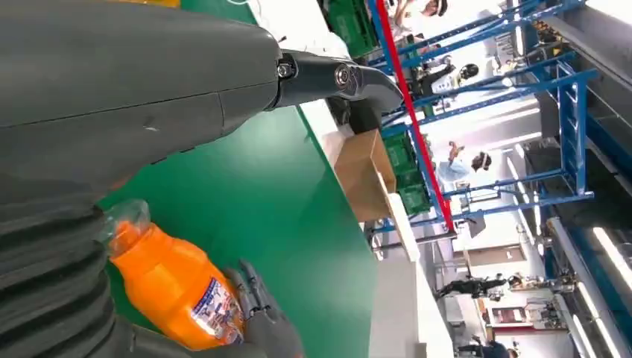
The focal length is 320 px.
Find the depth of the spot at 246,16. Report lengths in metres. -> about 0.691 metres
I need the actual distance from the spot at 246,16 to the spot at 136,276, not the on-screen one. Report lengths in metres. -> about 0.600 metres
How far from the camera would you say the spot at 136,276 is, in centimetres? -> about 29.3 centimetres
